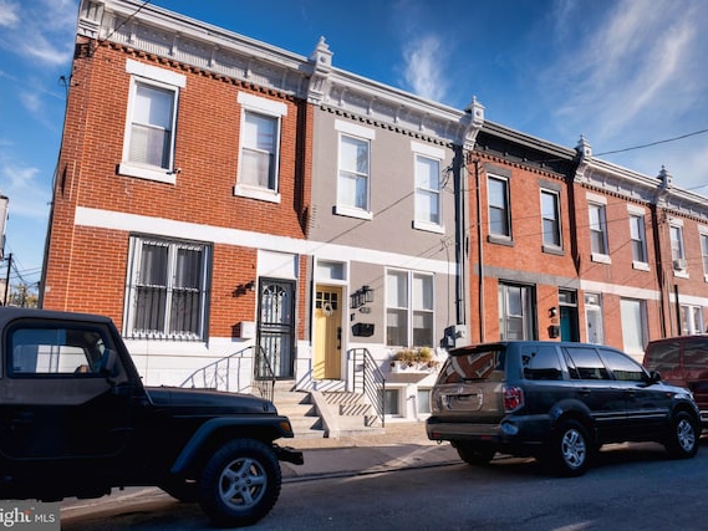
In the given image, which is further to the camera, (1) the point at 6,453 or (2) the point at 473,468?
(2) the point at 473,468

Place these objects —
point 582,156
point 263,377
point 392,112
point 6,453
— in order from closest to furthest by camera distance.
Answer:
point 6,453, point 263,377, point 392,112, point 582,156

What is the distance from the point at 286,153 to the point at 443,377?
21.7 feet

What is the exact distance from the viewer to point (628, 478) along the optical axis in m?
7.38

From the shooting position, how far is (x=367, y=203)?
44.8 feet

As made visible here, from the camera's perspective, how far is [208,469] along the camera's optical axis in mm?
5056

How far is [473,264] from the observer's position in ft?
49.3

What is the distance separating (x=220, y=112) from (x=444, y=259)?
21.4 feet

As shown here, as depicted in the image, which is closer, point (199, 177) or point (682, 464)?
point (682, 464)

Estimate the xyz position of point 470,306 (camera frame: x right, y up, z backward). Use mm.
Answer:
(3087, -1082, -14807)

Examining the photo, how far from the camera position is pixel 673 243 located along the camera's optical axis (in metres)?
20.7

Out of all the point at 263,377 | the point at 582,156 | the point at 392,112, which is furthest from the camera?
the point at 582,156

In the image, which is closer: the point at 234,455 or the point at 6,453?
the point at 6,453

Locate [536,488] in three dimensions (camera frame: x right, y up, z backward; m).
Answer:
(2.22, -2.70, -6.77)

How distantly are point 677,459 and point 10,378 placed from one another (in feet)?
30.6

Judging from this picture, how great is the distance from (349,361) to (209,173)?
5.03 metres

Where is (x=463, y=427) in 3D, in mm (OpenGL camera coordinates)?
(1503, -2217, -7702)

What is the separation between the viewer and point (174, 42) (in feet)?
38.6

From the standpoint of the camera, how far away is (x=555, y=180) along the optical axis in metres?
17.4

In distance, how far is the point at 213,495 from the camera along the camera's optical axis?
5.02 meters

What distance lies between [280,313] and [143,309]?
2758mm

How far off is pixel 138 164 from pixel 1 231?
34.7 metres

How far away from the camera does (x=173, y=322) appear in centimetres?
1106
